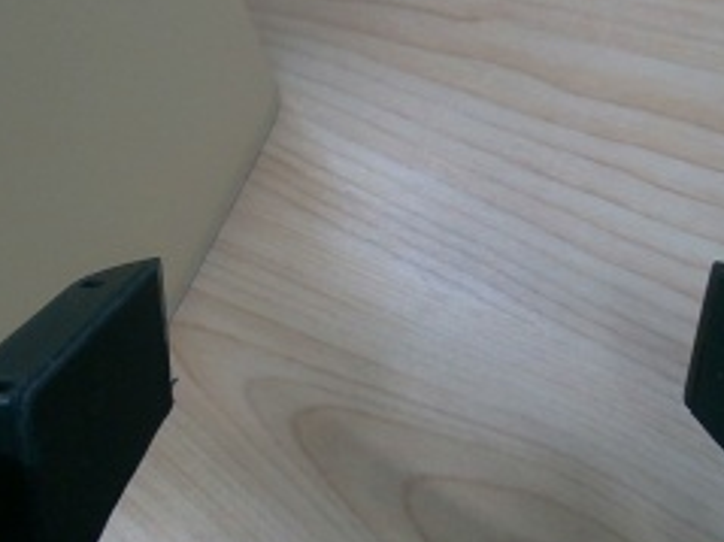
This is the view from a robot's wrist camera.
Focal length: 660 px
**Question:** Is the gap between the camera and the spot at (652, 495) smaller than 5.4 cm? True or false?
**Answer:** false

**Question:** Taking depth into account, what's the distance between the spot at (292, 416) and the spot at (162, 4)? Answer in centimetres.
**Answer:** 9.6 cm

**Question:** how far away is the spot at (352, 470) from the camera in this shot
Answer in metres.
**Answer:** 0.140 m

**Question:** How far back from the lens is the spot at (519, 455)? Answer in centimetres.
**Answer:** 13.3 cm

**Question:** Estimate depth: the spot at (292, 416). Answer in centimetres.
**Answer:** 14.9 cm

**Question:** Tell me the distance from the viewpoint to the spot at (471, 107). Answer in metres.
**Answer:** 0.184 m

